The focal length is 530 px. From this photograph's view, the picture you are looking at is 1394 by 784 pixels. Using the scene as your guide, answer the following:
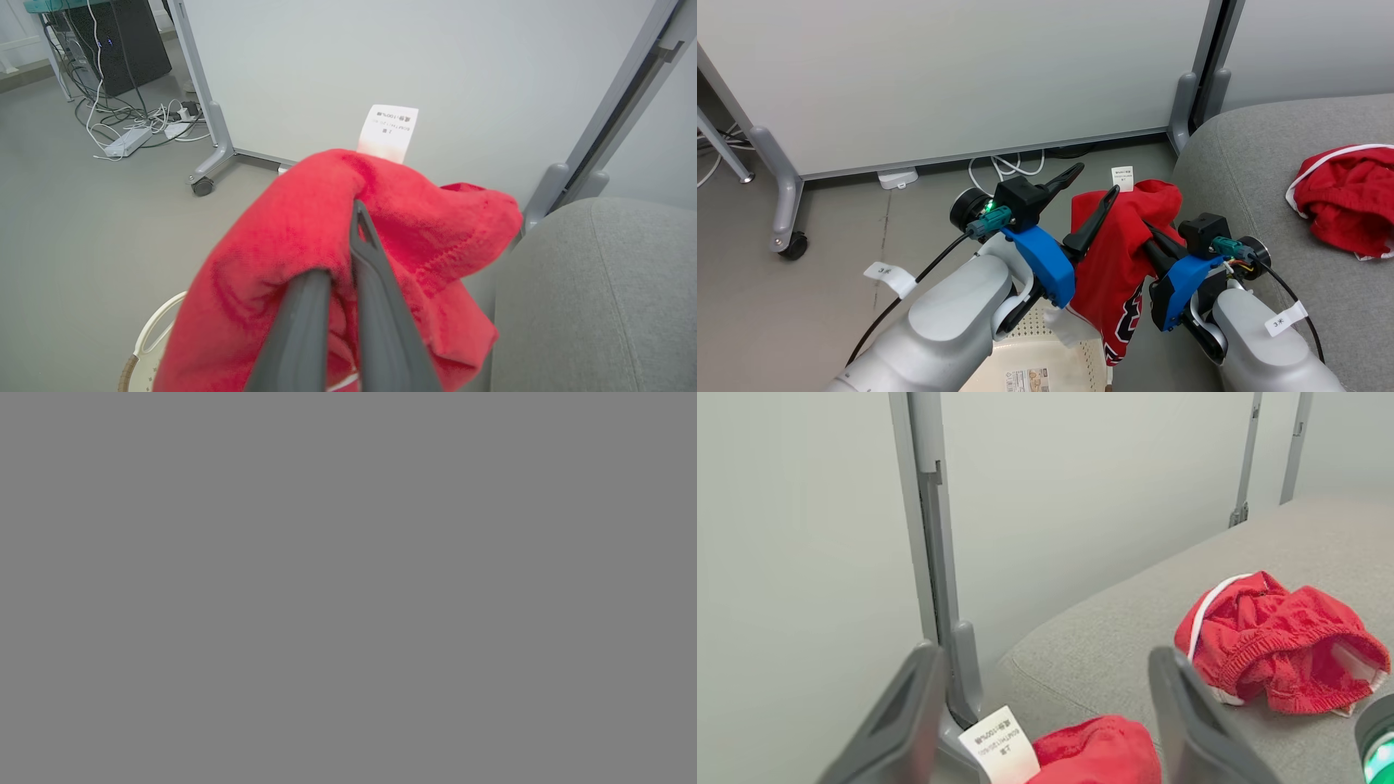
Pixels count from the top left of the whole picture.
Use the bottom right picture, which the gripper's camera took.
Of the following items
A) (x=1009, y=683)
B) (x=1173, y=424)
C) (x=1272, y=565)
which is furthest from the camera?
(x=1173, y=424)

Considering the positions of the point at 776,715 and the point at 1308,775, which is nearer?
the point at 1308,775

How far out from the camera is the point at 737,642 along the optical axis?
607mm

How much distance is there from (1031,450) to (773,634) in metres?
0.476

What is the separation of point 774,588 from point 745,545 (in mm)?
59

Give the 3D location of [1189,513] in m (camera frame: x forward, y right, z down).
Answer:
(1.345, 0.366, -0.189)

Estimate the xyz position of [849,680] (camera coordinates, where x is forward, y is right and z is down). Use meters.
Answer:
(0.734, -0.270, 0.128)

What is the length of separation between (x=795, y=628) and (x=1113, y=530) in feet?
2.177

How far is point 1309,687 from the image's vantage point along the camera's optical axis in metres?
0.426

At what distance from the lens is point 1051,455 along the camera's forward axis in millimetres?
914

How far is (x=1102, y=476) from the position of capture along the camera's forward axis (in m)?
1.031

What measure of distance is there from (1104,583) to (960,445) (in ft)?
1.630

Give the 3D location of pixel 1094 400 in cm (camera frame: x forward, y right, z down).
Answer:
(95.1, 8.9, -32.9)

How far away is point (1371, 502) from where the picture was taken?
106.2 cm

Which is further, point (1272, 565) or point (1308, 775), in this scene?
point (1272, 565)

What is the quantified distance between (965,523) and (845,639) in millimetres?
247

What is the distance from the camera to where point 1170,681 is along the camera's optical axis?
0.087 metres

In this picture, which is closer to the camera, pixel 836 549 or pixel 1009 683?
pixel 1009 683

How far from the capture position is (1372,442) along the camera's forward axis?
4.143 feet

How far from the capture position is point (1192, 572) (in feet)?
2.385

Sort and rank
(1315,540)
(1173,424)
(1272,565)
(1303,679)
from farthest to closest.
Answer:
(1173,424), (1315,540), (1272,565), (1303,679)

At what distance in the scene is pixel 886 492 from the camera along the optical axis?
0.709 m

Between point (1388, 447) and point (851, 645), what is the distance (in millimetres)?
1262
